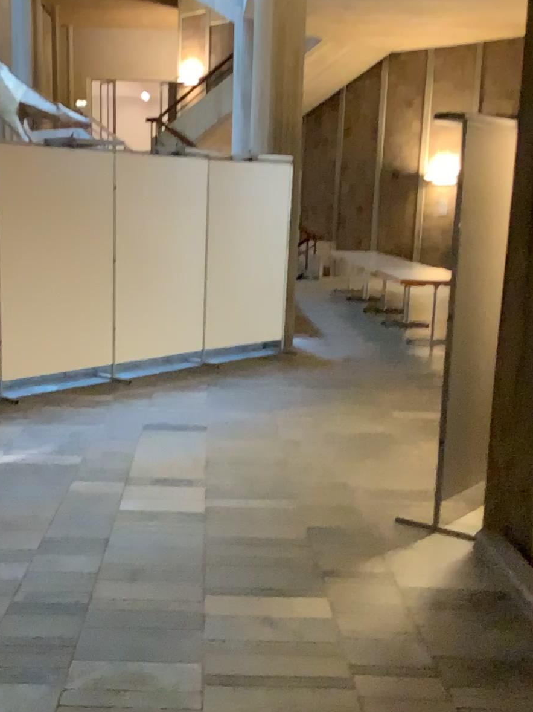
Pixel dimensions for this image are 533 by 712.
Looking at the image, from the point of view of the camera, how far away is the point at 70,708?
2.90m

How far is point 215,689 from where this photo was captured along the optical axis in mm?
3070

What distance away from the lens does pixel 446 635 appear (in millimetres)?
3535

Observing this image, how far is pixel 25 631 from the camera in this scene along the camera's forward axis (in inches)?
134

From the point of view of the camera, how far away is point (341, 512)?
15.5 ft

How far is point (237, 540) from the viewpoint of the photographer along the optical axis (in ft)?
14.3

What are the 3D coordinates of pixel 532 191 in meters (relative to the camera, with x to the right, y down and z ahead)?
(1.12, -0.70, 4.20)

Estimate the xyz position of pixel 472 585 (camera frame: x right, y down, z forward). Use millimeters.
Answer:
(858, 954, 4022)

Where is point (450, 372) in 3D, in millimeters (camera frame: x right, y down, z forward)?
(896, 83, 4760)

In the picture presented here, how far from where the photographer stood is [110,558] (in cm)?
408

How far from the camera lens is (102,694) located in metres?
3.00

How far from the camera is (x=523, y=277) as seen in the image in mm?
4231
